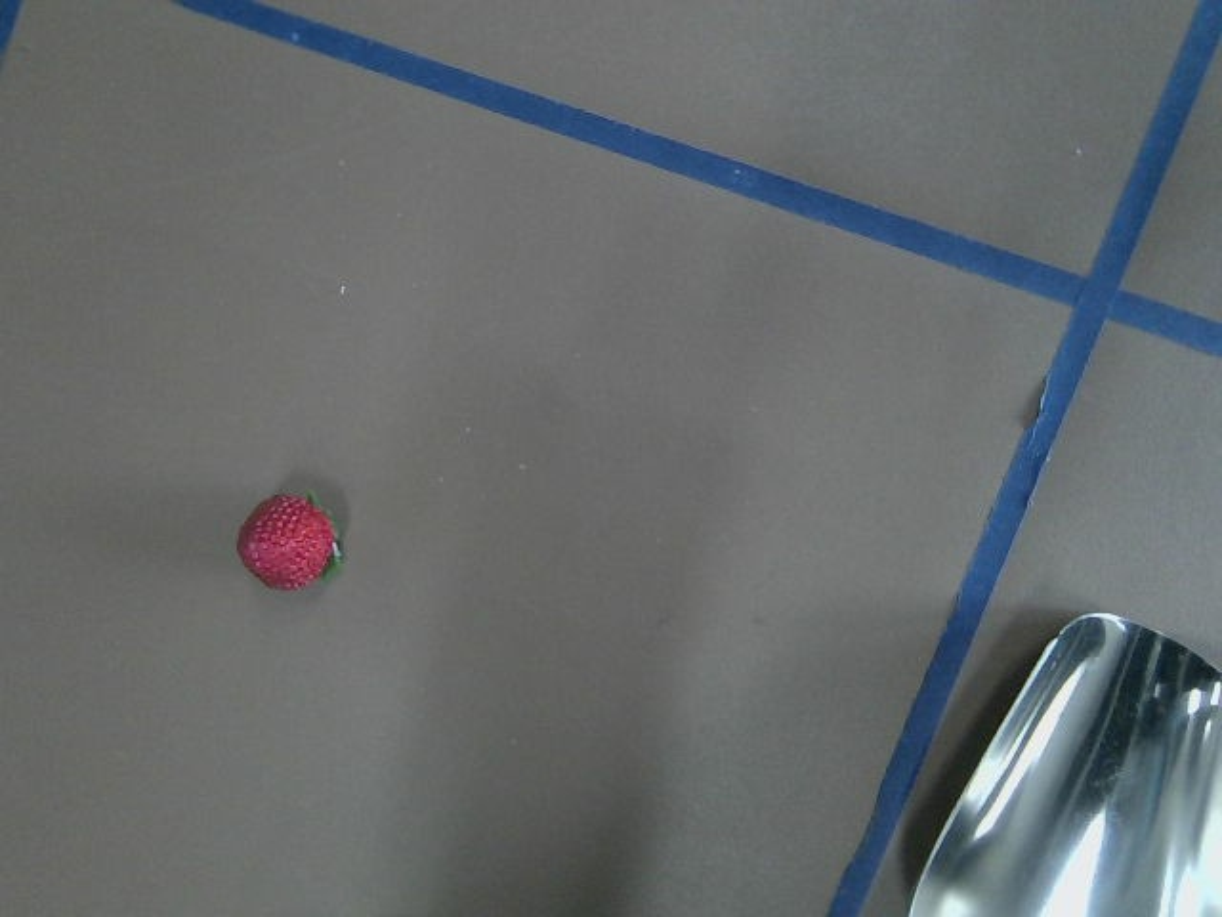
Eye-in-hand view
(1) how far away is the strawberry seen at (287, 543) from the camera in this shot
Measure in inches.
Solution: About 11.6 in.
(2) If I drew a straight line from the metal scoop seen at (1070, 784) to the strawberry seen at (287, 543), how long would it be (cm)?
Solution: About 26.3 cm.
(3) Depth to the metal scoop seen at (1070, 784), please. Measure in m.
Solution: About 0.277 m.
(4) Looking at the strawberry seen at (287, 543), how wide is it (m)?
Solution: About 0.031 m.
